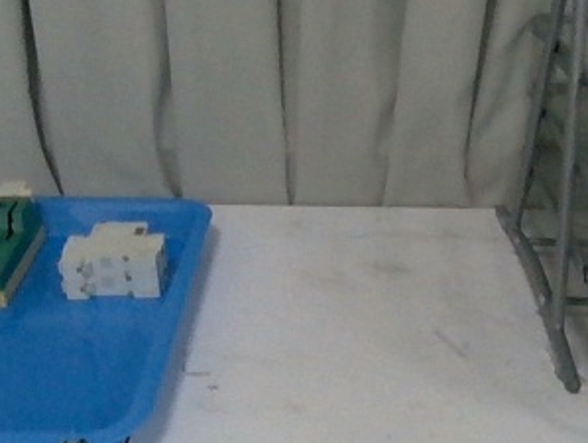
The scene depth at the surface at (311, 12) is sixty-seven centimetres.
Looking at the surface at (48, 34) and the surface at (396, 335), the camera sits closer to the surface at (396, 335).
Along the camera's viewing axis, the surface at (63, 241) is seventy centimetres out.
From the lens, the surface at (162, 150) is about seventy-five centimetres away.
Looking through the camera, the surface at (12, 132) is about seventy-four centimetres away.
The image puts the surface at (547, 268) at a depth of sixty-five centimetres.
